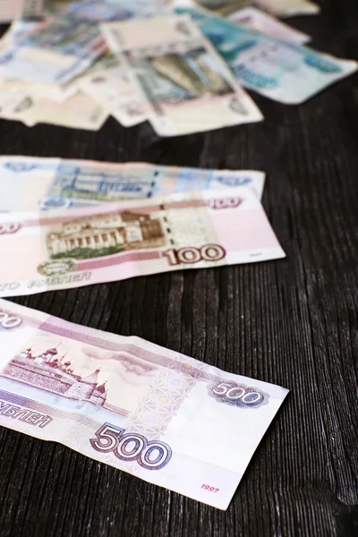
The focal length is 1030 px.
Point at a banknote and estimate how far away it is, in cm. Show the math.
Position in the image: (180, 76)
Opposite edges: (106, 22), (234, 124)
Apparent size = √((234 − 106)² + (124 − 22)²) = 164 px
Actual size ≈ 11.2 cm
Depth = focal length × actual size ÷ apparent size = 1030 × 11.2 ÷ 164 = 70.3 cm
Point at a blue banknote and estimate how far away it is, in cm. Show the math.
Position in the image: (269, 59)
Opposite edges: (174, 11), (328, 84)
Apparent size = √((328 − 174)² + (84 − 11)²) = 170 px
Actual size ≈ 12.0 cm
Depth = focal length × actual size ÷ apparent size = 1030 × 12.0 ÷ 170 = 72.7 cm
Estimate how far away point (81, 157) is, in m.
0.637
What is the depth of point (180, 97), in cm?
69.0
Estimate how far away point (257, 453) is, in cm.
48.1
